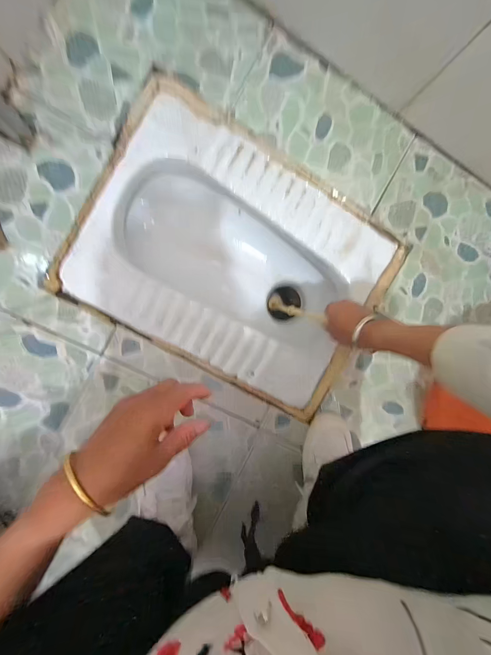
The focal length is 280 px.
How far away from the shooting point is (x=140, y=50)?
0.422 m

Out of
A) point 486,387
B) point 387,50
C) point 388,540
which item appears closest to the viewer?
point 486,387

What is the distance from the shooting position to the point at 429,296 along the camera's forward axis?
53.1 centimetres

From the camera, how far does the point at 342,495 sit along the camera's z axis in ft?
1.306

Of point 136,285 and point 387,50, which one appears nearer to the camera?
point 136,285

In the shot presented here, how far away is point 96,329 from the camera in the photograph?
17.82 inches

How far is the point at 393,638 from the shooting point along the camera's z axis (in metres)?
0.150

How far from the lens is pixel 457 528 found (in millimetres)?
279

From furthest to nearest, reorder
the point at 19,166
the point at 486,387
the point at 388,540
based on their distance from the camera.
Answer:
the point at 19,166
the point at 388,540
the point at 486,387

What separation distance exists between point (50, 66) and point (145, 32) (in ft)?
0.494

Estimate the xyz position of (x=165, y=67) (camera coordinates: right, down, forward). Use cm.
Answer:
(-12.5, -40.5, 43.0)

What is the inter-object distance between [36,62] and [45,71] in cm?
1.2

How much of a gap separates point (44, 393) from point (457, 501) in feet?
1.891

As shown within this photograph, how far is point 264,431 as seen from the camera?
20.07 inches

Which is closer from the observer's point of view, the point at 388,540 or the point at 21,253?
the point at 388,540

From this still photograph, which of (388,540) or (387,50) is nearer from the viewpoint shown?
(388,540)

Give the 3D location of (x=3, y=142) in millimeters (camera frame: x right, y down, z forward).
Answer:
(-351, -268, 399)

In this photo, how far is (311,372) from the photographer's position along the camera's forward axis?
52.7 cm

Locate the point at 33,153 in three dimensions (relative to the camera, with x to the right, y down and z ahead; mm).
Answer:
(-315, -258, 409)

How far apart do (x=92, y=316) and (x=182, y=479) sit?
0.998ft

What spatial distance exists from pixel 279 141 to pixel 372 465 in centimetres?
52.9

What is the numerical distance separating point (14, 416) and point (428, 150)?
2.794 feet

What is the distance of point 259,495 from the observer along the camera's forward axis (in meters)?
0.509
